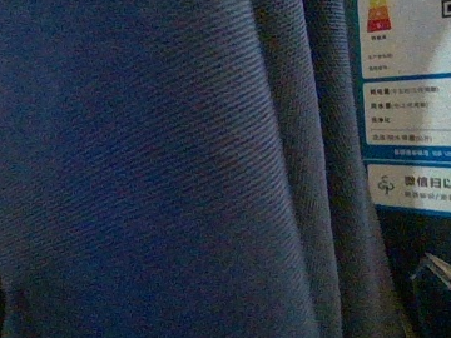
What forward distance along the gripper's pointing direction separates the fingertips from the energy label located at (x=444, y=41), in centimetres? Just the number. 11.4
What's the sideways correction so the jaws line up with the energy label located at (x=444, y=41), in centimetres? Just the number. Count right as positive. 10.4
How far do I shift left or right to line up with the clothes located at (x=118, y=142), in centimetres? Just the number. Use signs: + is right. -1.4
